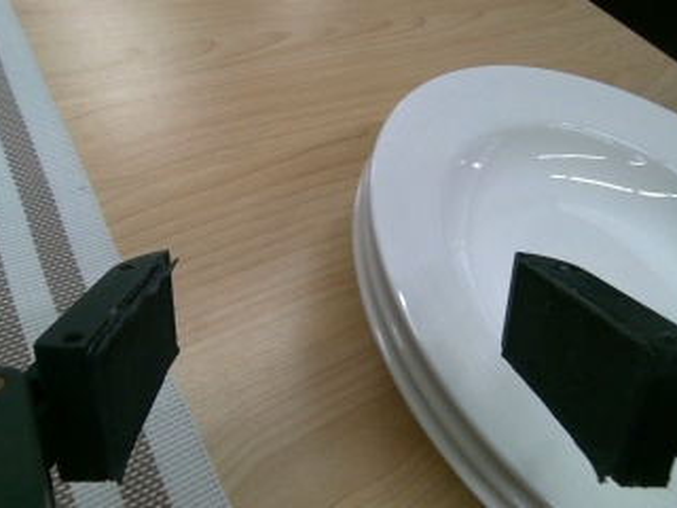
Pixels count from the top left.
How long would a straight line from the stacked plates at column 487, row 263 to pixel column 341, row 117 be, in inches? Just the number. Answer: 4.5
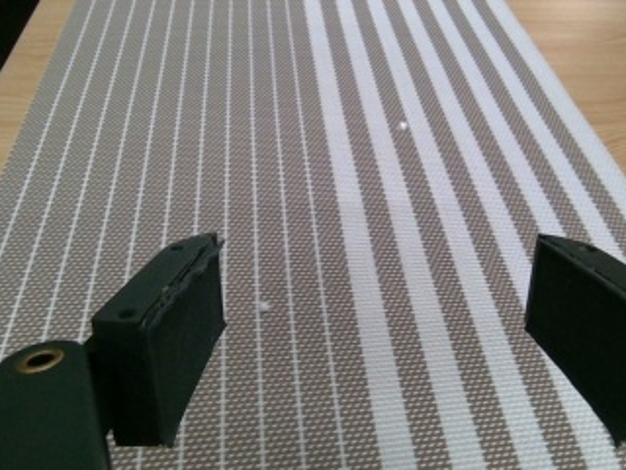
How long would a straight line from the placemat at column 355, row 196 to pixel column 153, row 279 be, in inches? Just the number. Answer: 5.1
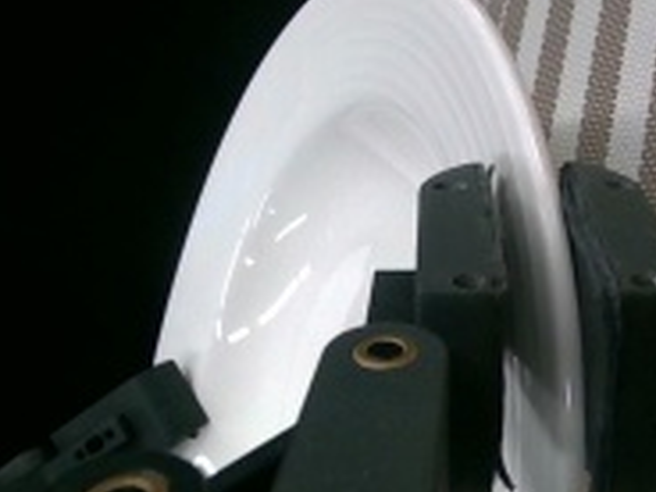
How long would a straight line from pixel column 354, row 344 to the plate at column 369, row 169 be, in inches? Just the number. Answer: 5.2
